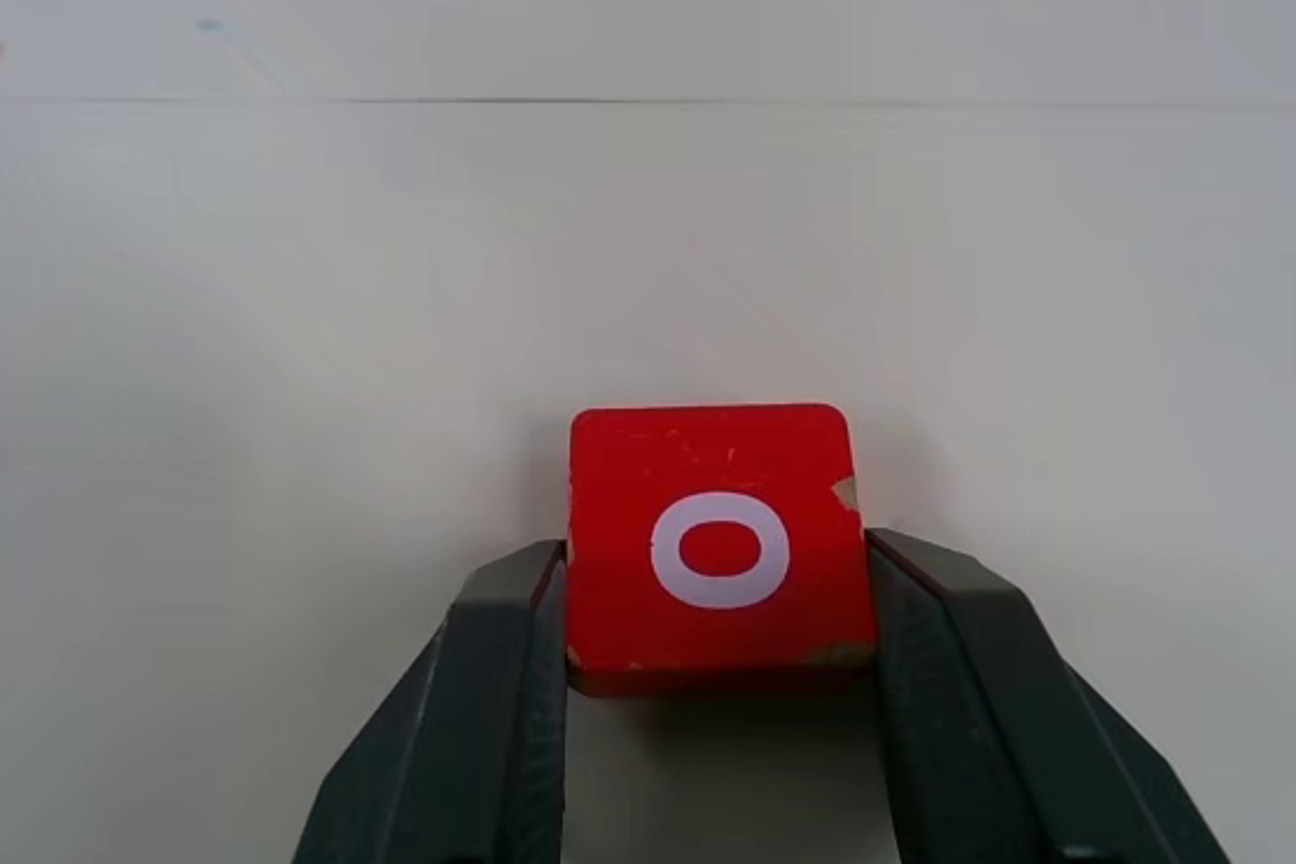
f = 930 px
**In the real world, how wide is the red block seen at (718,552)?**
0.030 m

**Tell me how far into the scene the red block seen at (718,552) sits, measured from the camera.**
0.094 m

